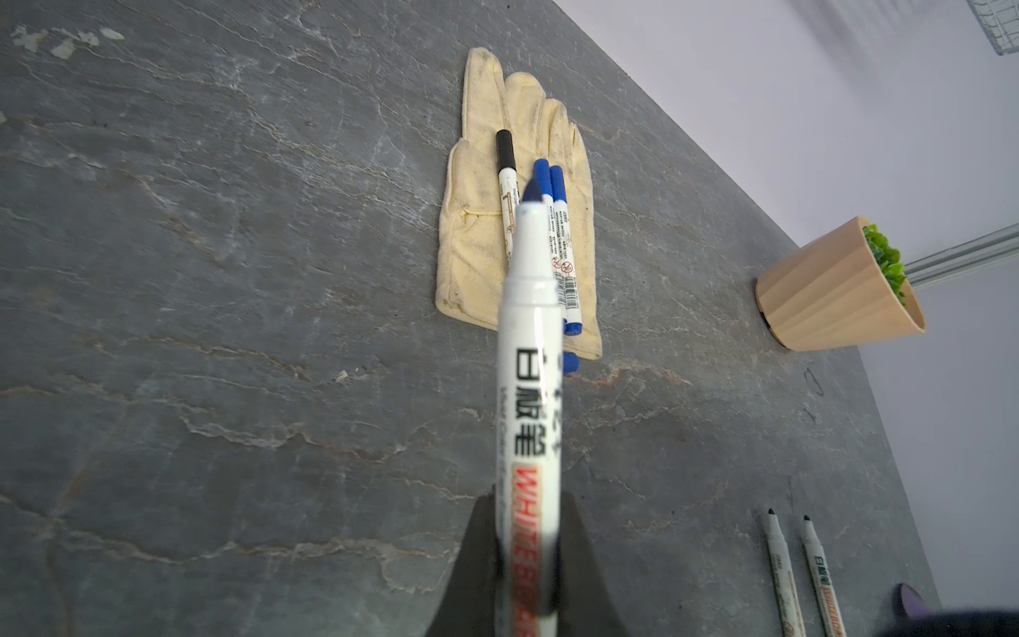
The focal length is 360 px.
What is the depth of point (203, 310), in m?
0.156
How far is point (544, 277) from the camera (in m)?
0.066
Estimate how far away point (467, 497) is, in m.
0.189
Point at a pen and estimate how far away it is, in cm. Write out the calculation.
Pixel: (528, 392)
Endpoints: (496, 407), (561, 408)
Size in pixels = sqrt((561 - 496)**2 + (408 - 407)**2) = 65 px
Physical size ~ 1.2 cm
Depth = focal length * physical size / size in pixels = 360 * 1.2 / 65 = 6.6 cm
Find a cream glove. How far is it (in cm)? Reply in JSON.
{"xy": [511, 104], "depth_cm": 31.5}
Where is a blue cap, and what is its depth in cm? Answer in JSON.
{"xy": [557, 169], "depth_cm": 29.9}
